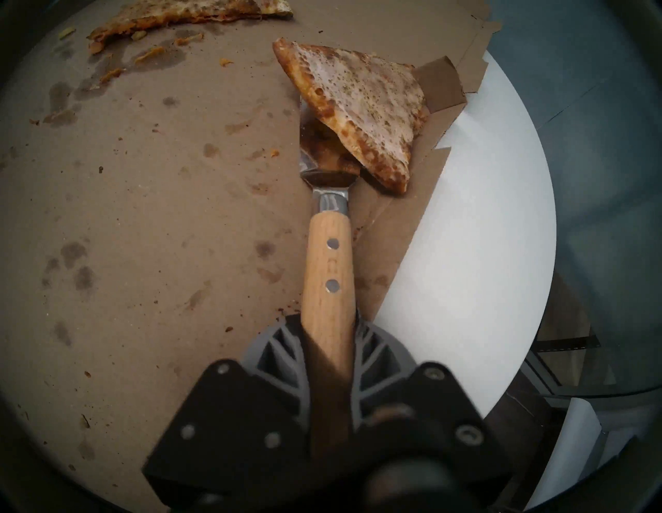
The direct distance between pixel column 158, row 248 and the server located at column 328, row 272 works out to 9.7 cm.
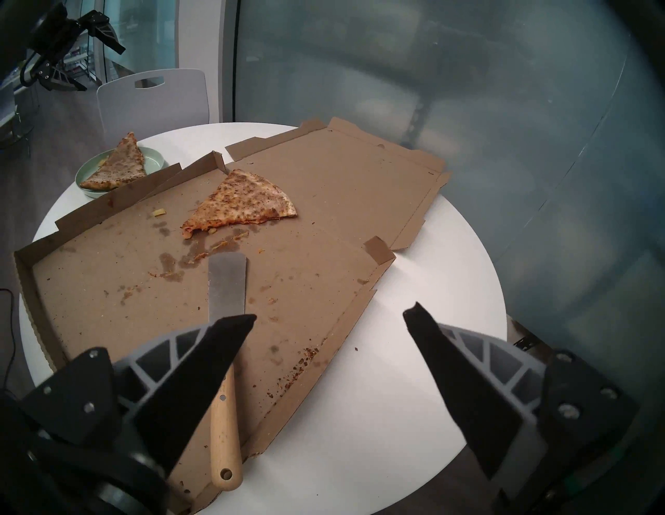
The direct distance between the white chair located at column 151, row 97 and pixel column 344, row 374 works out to 119.0 cm.
